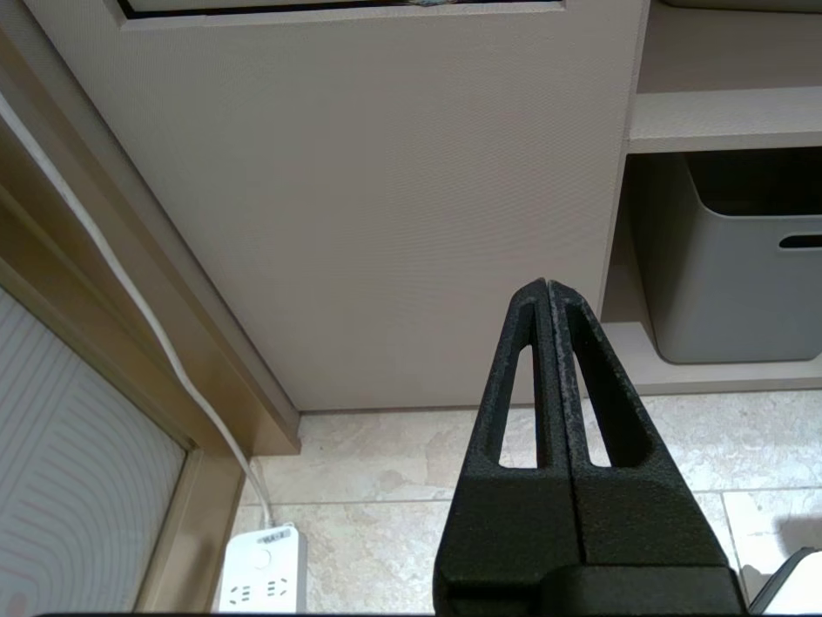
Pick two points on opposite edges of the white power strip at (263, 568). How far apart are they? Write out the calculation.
Actual size: about 9.8 cm
Edges: (223, 568), (305, 569)
Size in pixels = sqrt((305 - 223)^2 + (569 - 568)^2) = 82 px
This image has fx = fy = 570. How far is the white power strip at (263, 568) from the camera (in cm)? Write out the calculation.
Depth = focal length * actual size / size in pixels = 570 * 9.8 / 82 = 68.1 cm
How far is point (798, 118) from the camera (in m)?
0.492
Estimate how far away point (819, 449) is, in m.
0.780
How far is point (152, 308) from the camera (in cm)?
53.7
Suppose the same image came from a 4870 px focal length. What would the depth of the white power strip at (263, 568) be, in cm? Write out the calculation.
Depth = focal length * actual size / size in pixels = 4870 * 9.8 / 82 = 582.0 cm
